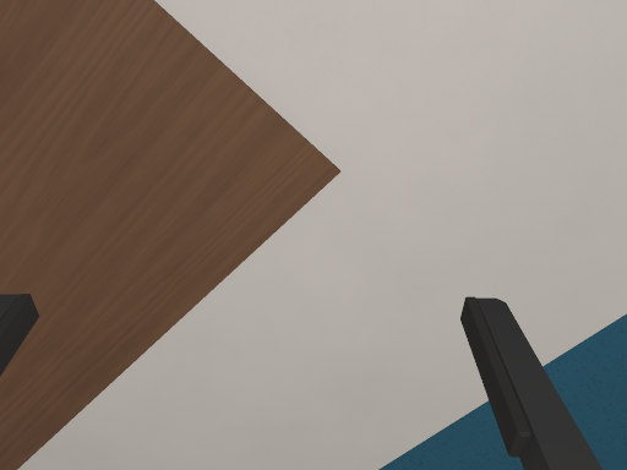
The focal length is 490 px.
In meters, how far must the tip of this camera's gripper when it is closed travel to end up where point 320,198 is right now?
0.09

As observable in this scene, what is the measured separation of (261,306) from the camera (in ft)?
0.62

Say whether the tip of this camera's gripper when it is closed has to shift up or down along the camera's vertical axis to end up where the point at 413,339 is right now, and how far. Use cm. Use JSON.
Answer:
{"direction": "down", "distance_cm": 3.0}

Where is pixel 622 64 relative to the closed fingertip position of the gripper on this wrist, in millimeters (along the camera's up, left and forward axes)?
(62, -101, 59)

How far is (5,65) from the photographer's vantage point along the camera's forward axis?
139mm

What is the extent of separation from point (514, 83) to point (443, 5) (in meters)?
0.03

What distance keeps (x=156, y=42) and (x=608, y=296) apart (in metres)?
0.18

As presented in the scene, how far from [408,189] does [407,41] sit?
0.153 feet

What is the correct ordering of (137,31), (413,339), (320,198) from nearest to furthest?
1. (137,31)
2. (320,198)
3. (413,339)

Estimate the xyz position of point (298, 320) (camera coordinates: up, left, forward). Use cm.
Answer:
(-3.3, 0.6, 19.2)

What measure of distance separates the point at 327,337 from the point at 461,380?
6.4 centimetres

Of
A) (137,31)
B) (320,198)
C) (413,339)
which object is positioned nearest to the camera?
(137,31)

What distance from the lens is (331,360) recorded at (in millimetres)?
204

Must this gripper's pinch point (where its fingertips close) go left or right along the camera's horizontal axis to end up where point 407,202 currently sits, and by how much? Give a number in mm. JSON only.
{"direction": "right", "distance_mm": 42}

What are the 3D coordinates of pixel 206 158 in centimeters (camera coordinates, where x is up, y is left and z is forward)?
(2.4, 3.4, 15.5)

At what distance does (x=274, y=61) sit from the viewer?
0.14 meters

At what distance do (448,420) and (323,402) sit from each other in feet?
0.20

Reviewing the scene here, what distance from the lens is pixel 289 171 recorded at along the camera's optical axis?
6.22 inches

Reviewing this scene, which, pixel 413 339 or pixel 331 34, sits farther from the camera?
pixel 413 339

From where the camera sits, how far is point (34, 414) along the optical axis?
21.8 cm

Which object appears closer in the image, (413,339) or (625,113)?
(625,113)

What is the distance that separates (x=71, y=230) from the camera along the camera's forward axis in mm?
168

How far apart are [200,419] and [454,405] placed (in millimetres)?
115

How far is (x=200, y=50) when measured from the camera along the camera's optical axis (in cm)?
13.8

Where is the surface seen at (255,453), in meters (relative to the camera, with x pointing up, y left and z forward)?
(-0.105, 0.028, 0.237)

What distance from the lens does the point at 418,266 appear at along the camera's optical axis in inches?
7.07

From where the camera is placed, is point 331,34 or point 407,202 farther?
point 407,202
